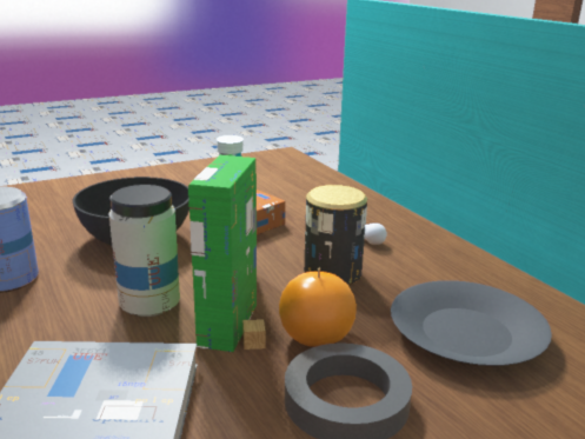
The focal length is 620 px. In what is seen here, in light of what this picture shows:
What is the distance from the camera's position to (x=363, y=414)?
51.2 centimetres

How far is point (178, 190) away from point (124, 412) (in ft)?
1.471

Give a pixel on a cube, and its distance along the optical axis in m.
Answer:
[253, 334], 0.629 m

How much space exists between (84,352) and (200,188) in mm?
192

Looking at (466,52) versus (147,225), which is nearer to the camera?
(147,225)

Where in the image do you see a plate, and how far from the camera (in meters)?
[471, 323], 0.683 meters

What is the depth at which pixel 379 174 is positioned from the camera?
1.274m

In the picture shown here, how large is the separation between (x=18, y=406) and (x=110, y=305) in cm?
20.7

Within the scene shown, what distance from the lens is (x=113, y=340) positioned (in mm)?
644

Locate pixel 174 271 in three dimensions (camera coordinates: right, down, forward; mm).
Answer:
(-131, 58, 686)

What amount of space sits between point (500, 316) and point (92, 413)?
1.459ft

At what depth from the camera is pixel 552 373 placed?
0.609 m

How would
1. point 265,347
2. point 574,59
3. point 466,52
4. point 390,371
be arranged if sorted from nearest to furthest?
1. point 390,371
2. point 265,347
3. point 574,59
4. point 466,52

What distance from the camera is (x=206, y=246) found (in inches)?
23.10

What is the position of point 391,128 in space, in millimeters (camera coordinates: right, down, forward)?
(194, -178, 1213)

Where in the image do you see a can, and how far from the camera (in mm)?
(336, 231), 724 mm

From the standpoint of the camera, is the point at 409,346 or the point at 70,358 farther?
the point at 409,346

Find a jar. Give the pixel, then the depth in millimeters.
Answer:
[145,250], 650 millimeters

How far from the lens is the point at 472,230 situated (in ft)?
3.484

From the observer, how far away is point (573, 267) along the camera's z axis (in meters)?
0.892

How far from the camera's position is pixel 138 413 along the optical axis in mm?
506
